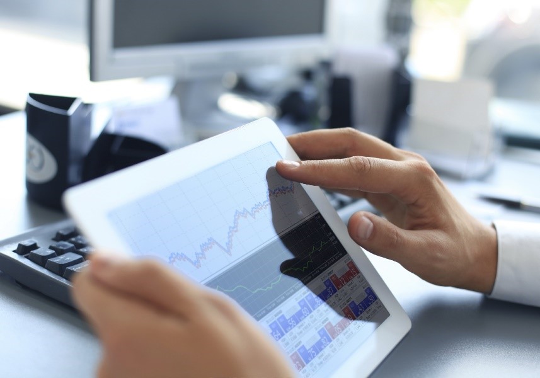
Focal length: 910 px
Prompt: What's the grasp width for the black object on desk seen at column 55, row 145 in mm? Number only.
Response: 60

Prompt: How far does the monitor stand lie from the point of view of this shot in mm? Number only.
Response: 1327

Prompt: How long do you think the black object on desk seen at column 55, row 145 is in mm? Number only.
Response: 109

